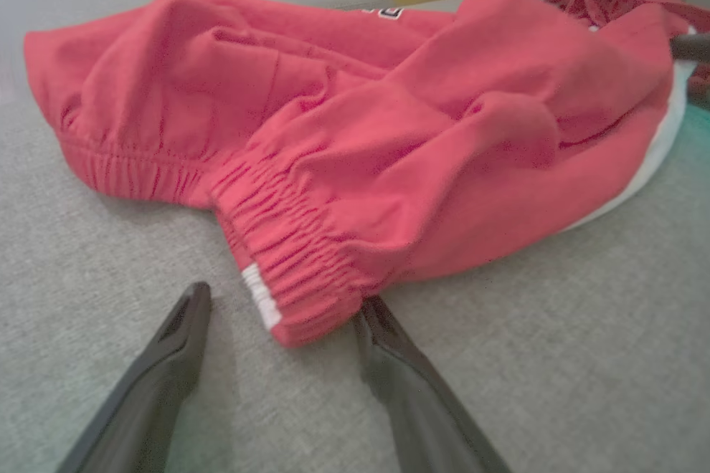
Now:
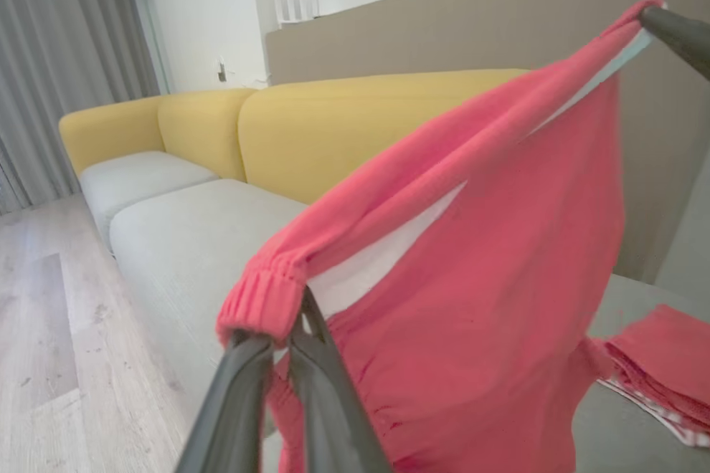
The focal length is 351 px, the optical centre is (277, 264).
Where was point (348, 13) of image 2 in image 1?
out of view
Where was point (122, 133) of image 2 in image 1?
out of view
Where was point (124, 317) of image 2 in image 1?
[6, 96]
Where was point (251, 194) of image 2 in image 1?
out of view
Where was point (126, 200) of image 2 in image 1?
out of view
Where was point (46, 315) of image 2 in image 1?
out of view
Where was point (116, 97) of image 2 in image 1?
out of view
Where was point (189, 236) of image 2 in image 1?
out of view
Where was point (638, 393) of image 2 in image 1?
[592, 32]
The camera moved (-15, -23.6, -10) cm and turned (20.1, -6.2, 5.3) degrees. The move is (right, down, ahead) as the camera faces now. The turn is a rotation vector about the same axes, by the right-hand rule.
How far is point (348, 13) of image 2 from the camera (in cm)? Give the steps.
Match in image 1: out of view, so can't triangulate
Depth by eye ≈ 115.3 cm
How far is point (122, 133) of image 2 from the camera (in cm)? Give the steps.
Match in image 1: out of view, so can't triangulate
Depth by eye ≈ 232.5 cm
